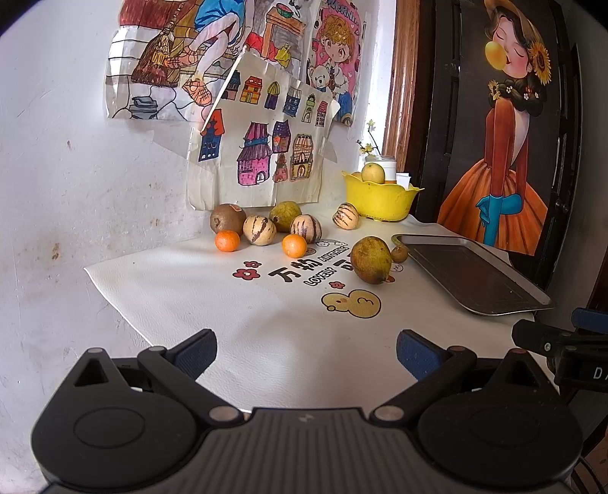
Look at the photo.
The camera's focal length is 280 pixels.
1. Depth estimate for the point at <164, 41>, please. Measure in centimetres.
23.8 cm
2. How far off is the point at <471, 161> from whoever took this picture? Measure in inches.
35.3 in
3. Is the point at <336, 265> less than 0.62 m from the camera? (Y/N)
Y
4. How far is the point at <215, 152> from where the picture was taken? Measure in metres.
0.388 m
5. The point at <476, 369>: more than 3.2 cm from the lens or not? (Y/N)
Y
